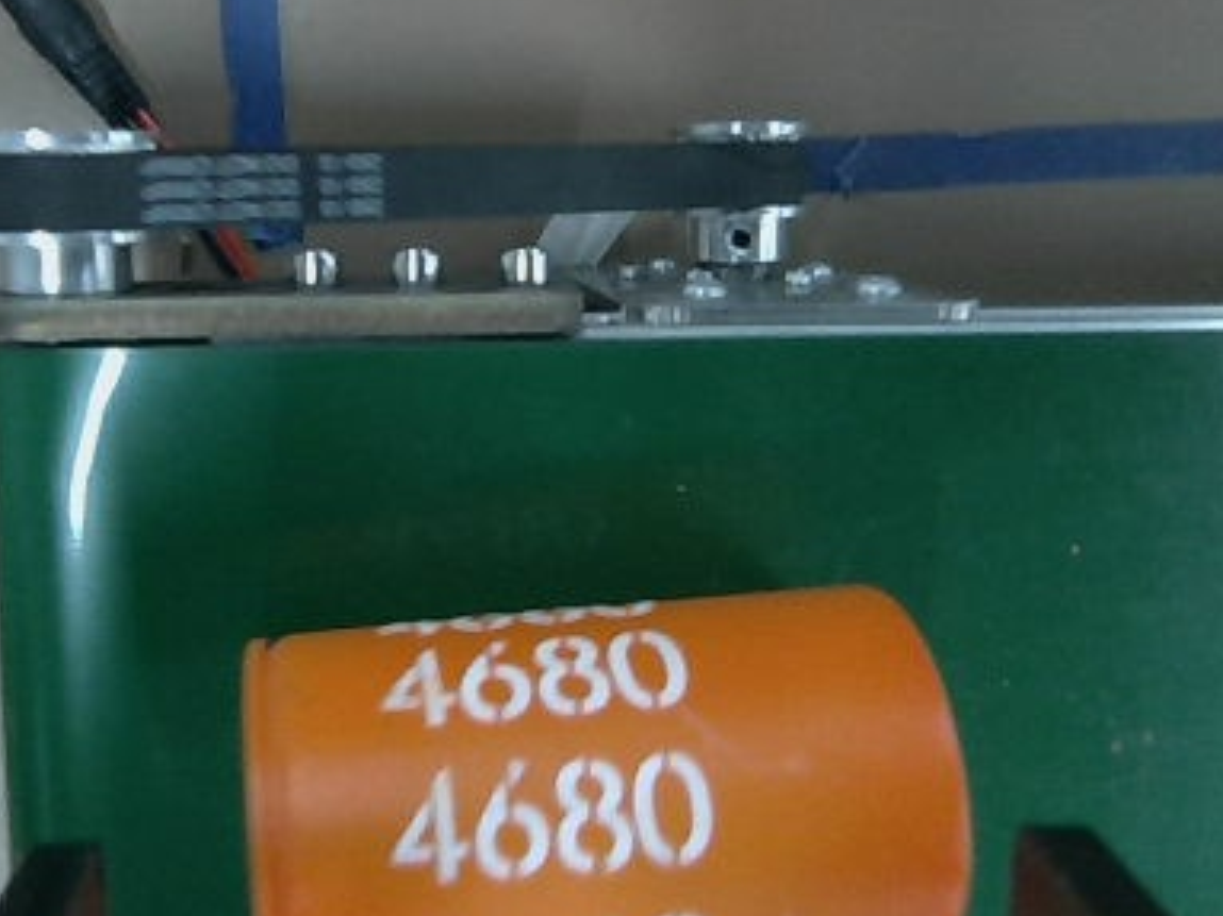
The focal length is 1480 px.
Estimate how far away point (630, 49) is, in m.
0.262
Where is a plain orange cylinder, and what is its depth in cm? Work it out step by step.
Pixel: (544, 809)
Endpoints: (251, 840), (963, 766)
Size in the image = √((963 - 251)² + (840 - 766)²) = 716 px
Actual size ≈ 8.4 cm
Depth = focal length × actual size / size in the image = 1480 × 8.4 / 716 = 17.4 cm
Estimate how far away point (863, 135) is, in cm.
26.8
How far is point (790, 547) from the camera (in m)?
0.204
